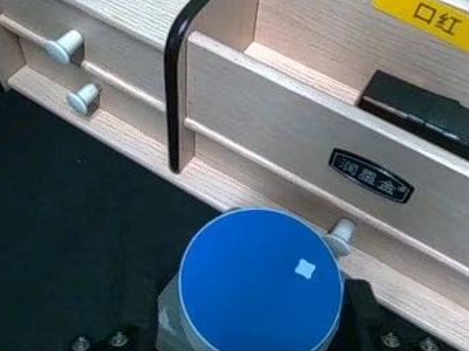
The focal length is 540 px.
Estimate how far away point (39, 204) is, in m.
0.246
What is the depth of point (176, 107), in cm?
21.7
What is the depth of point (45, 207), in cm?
24.5
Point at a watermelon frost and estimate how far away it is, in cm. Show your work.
Location: (261, 291)
Edges: (178, 266), (327, 346)
Apparent size = √((327 - 178)² + (346 - 266)²) = 169 px
True size ≈ 5.3 cm
Depth = focal length · true size / apparent size = 540 · 5.3 / 169 = 16.9 cm
